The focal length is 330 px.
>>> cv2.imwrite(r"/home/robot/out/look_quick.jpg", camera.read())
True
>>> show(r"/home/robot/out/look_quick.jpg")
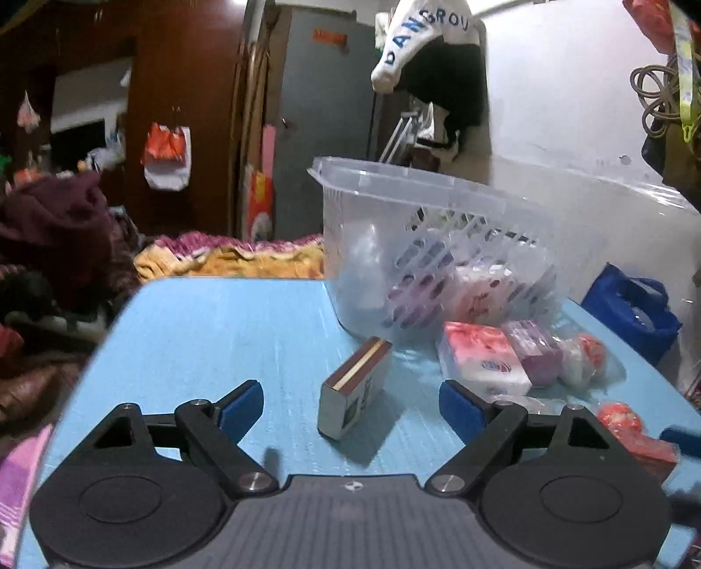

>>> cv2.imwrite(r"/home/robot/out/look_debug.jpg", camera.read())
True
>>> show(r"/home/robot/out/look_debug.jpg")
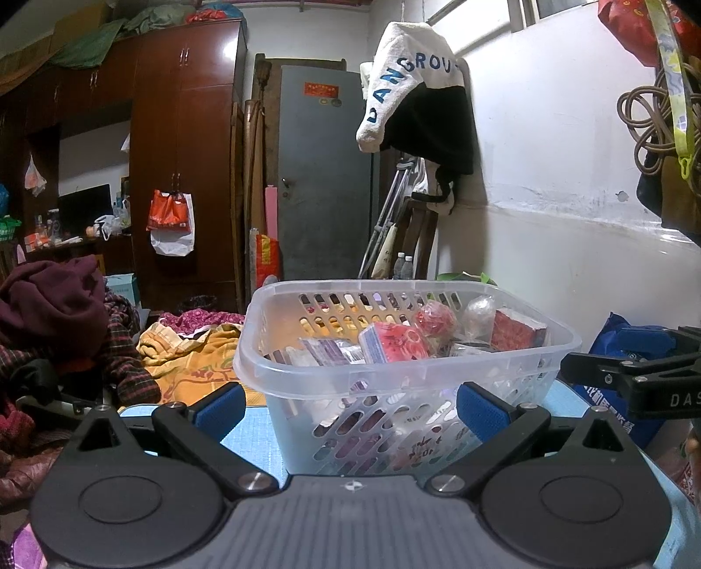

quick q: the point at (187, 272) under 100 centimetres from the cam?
No
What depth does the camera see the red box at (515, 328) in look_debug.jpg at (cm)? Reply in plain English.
Roughly 29.5 centimetres from the viewpoint.
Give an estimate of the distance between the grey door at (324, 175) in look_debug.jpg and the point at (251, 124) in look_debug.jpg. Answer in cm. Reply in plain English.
Roughly 75.3 centimetres in a straight line.
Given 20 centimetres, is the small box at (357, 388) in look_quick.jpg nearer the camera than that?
Yes
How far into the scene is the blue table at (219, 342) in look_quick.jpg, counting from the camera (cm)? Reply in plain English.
Around 23.4 centimetres.
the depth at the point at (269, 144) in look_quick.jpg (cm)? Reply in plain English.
Roughly 228.7 centimetres from the viewpoint.
